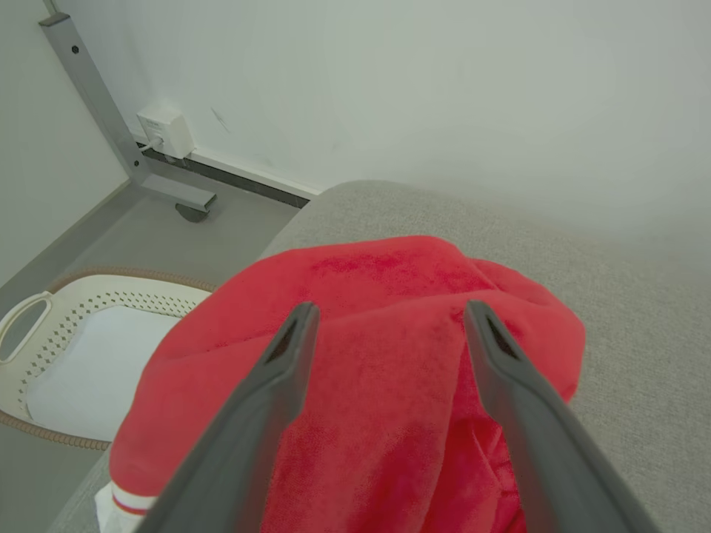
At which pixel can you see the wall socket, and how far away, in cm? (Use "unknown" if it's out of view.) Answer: 166,133, 78.2 cm
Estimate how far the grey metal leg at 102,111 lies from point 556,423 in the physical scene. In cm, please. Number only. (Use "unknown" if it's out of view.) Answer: 84.0
